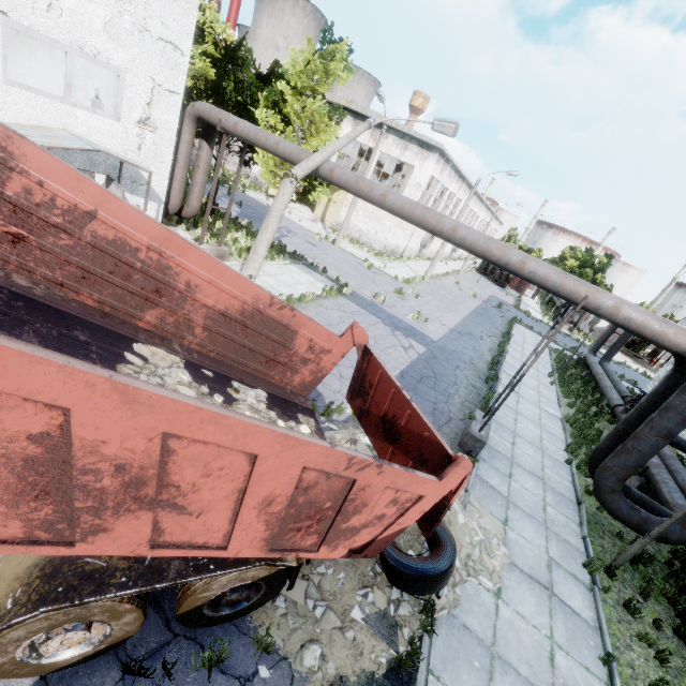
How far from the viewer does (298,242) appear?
23.6m

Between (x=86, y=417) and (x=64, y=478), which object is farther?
(x=64, y=478)

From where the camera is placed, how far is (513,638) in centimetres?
573

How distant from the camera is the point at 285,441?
248 centimetres

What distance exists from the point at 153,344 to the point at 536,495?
33.4 feet

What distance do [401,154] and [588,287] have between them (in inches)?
1053

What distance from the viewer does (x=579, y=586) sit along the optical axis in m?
7.26

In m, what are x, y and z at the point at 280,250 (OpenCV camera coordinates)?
(-3.57, -5.28, 19.53)

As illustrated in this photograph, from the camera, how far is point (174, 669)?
12.6 ft

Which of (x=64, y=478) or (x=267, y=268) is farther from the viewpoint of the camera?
(x=267, y=268)

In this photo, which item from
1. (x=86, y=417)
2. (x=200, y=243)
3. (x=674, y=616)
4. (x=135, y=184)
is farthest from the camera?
(x=200, y=243)

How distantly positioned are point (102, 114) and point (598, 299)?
1412cm

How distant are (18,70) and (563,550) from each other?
88.5ft

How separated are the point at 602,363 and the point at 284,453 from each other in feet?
95.8

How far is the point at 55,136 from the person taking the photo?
8656mm

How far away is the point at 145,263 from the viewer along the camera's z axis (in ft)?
14.0

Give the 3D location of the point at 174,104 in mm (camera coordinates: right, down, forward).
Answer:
(-5564, -7860, 11305)

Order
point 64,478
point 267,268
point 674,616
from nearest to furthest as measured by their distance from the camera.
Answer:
point 64,478
point 674,616
point 267,268

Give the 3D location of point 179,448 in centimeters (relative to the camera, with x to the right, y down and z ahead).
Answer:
(-104, 67, 218)

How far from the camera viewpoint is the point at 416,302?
2262 cm

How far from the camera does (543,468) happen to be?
1090cm

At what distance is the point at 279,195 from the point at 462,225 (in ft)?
16.6

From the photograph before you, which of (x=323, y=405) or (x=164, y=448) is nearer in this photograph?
(x=164, y=448)
